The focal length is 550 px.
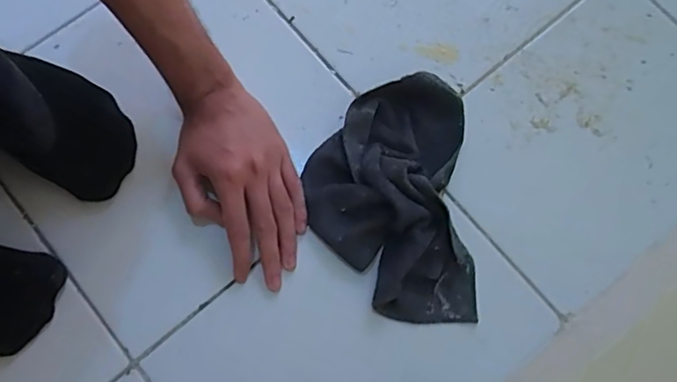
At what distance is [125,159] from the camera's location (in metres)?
0.495

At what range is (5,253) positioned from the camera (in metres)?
0.457

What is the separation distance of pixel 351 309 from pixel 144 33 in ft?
0.911

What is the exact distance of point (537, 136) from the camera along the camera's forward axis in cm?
52.0

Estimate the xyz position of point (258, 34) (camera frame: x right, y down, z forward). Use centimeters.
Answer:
(-7.8, -15.3, 54.1)

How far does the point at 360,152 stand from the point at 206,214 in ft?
0.470

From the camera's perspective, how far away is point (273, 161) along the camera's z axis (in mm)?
470

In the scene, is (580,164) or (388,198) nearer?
(388,198)

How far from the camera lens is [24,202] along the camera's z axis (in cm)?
49.0

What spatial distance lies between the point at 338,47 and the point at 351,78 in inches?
1.41

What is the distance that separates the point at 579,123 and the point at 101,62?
459 millimetres

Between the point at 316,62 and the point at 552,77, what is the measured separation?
22.8 cm

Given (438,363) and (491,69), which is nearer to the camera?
(438,363)

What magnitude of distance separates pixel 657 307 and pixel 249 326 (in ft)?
1.135

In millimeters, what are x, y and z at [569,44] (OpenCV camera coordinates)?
(225, -143, 539)

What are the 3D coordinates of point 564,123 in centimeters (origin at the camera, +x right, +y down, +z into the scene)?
(21.3, -6.3, 52.2)

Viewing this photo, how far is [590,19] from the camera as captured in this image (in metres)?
0.541

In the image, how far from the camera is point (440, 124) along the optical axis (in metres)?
0.510

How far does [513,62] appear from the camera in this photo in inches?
21.14

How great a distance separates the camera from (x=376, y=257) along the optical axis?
0.474m

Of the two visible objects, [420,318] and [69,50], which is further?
[69,50]
